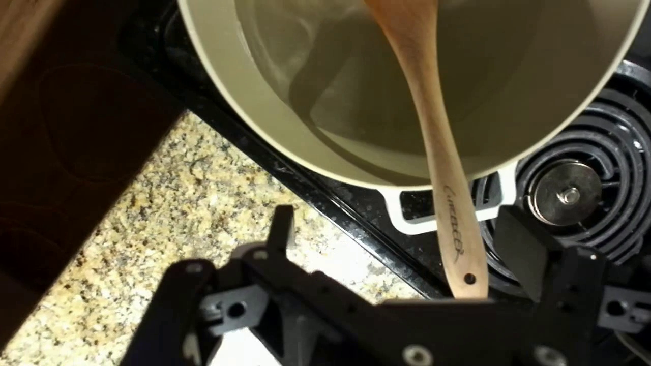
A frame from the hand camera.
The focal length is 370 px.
Figure out whether point <219, 144> or point <400, 218> is nearer the camera.
1) point <219, 144>
2) point <400, 218>
2)
Point <285, 287> further away than point <75, 69>?
1) No
2) Yes
1)
How far into the scene is point <203, 152>, counting from the camera?
1) 0.105m
2) 0.204m
3) 0.395m
3)
